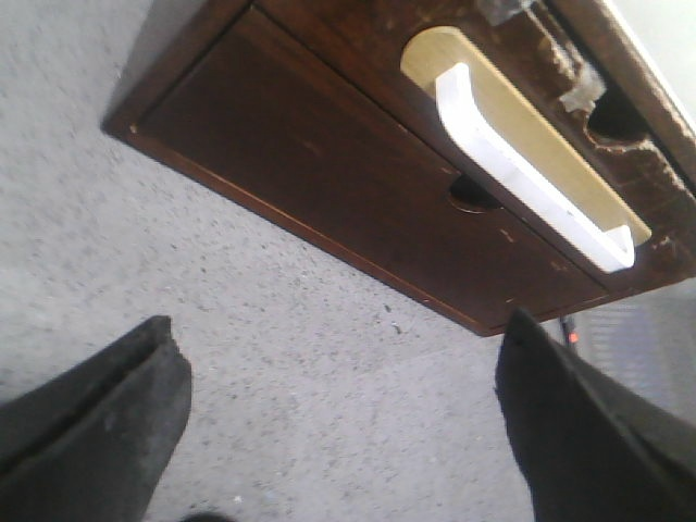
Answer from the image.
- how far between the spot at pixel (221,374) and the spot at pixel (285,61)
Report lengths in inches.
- Measured point to point, the spot at pixel (221,374) and the spot at pixel (285,61) are 6 in apart.
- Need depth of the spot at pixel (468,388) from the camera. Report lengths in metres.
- Along the camera's viewing axis, the spot at pixel (468,388) is 0.42 m out.
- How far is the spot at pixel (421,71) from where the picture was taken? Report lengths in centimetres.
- The spot at pixel (421,71) sits 23 cm from the camera.
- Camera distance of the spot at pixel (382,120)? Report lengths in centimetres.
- From where the picture was taken, the spot at pixel (382,120) is about 26 cm away.
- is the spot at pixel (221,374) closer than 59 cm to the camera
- Yes
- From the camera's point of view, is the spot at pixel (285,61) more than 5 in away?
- Yes
